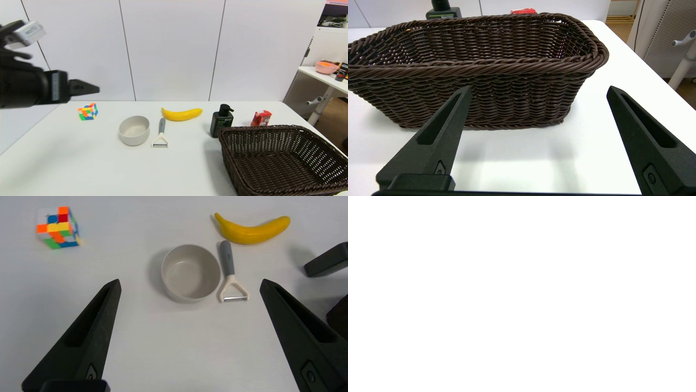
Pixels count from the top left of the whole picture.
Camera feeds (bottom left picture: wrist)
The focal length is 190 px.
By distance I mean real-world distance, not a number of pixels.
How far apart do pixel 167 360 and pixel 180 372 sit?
0.032 metres

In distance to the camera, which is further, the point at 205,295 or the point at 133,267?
the point at 133,267

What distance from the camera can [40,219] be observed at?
16.48 inches

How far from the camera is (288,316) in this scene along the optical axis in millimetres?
91

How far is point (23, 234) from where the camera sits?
408mm

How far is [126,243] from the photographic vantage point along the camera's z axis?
42.8 centimetres

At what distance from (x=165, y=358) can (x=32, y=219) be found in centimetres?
40.5

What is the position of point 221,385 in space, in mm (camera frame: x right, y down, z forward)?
(89, 171, 357)

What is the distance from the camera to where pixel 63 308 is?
370 millimetres

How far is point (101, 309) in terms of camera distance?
0.306ft

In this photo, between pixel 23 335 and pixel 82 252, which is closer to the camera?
pixel 23 335

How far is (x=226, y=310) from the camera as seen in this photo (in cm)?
40.4

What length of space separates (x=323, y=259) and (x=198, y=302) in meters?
0.283

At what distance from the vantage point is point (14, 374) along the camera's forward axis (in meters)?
0.328

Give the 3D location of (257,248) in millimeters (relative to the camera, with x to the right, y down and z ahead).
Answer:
(202, -111, 463)

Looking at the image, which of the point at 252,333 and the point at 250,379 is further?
the point at 252,333

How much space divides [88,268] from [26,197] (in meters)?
0.226
